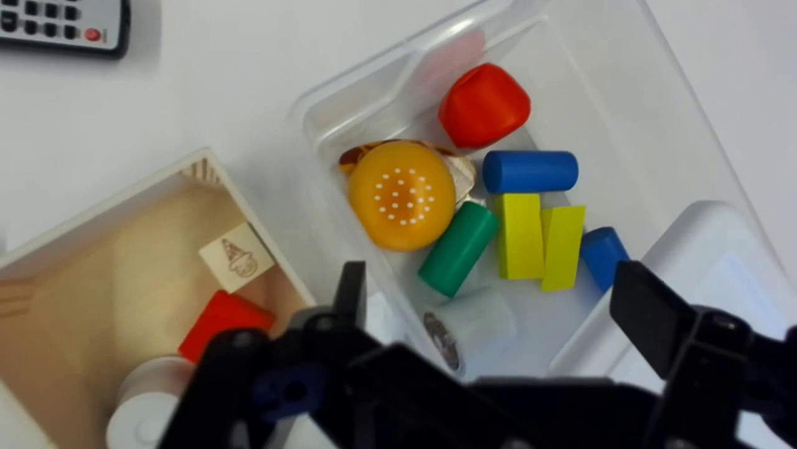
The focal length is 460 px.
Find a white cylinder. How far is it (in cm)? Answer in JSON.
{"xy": [471, 325], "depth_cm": 30.2}
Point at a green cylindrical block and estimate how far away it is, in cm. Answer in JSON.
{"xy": [457, 250], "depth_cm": 29.8}
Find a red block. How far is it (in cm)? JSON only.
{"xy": [485, 105], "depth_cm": 29.0}
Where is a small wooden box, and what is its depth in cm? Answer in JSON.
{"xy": [109, 284], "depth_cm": 26.5}
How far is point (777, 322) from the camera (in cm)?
25.0
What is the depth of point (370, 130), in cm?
30.4
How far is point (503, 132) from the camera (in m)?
0.29
